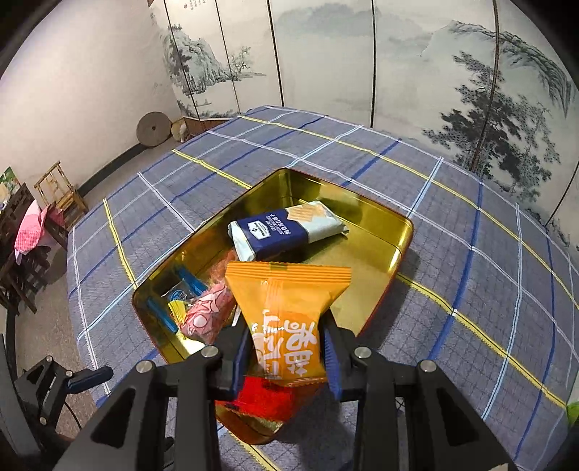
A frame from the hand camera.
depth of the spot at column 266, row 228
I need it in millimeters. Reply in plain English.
From the lens, the spot at column 266, row 228 is about 224 mm away.

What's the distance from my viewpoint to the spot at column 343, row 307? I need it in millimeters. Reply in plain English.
The spot at column 343, row 307 sits 203 mm from the camera.

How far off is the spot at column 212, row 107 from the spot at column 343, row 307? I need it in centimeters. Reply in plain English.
The vector from the spot at column 343, row 307 to the spot at column 212, row 107 has a length of 182.9 cm.

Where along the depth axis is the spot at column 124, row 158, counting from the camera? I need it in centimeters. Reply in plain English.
Looking through the camera, the spot at column 124, row 158 is about 212.2 cm away.

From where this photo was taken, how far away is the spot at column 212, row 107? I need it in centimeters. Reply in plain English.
The z-distance from the camera to the spot at column 212, row 107 is 143.9 cm.

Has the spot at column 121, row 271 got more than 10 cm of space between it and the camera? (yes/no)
Yes

